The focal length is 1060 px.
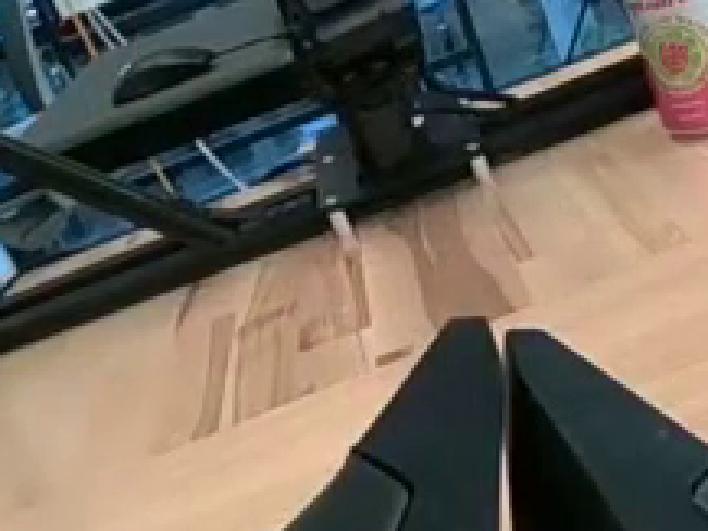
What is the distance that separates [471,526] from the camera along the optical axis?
2.59 inches

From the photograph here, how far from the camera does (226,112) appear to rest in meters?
1.172

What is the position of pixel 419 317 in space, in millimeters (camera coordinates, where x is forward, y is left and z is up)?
(589, -37, -28)

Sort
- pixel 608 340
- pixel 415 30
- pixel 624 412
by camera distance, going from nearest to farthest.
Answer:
pixel 624 412 < pixel 608 340 < pixel 415 30

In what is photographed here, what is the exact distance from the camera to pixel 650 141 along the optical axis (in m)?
0.688

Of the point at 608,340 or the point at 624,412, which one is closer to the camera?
the point at 624,412

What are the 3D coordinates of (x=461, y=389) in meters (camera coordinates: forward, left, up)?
(0.088, -0.009, -0.010)

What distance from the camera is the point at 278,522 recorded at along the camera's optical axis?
38.1cm

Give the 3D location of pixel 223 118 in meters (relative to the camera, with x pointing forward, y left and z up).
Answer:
(1.174, 0.142, 0.164)

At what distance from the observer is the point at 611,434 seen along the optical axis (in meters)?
0.078

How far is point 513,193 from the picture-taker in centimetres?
70.3

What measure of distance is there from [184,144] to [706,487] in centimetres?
114.5

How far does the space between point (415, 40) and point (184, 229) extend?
21.7cm

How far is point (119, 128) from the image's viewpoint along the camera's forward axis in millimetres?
1174

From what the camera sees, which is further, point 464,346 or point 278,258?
point 278,258

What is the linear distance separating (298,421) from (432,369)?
351 mm

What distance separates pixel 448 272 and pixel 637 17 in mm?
211

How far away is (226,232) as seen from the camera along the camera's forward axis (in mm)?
778

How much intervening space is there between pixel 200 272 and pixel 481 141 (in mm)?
227

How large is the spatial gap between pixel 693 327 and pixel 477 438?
1.074ft

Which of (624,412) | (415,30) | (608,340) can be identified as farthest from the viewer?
(415,30)

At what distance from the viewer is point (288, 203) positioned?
81.6cm

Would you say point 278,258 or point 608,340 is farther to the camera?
point 278,258
